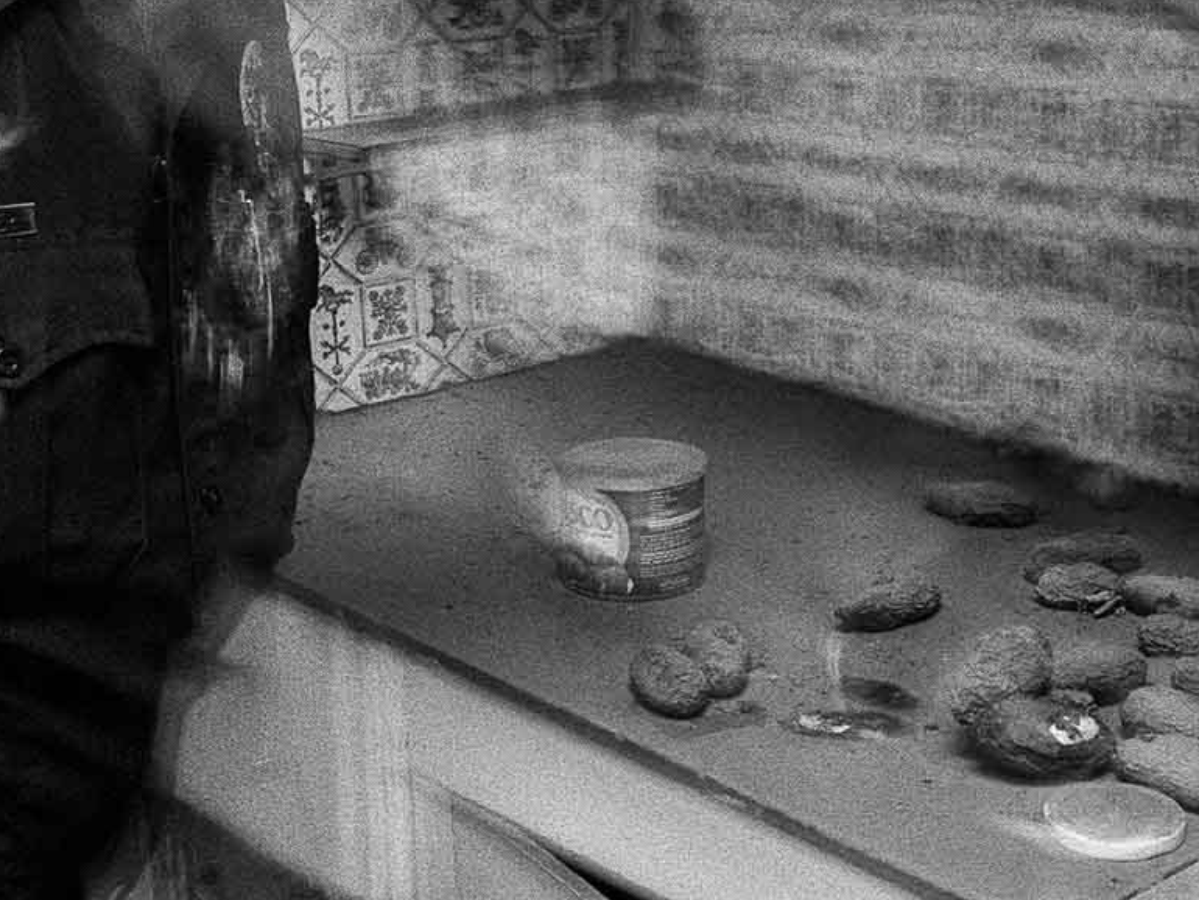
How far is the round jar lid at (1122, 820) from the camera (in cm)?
90.1
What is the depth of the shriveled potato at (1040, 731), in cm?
96.9
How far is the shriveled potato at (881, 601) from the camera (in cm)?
116.8
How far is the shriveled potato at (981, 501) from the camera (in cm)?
134.8
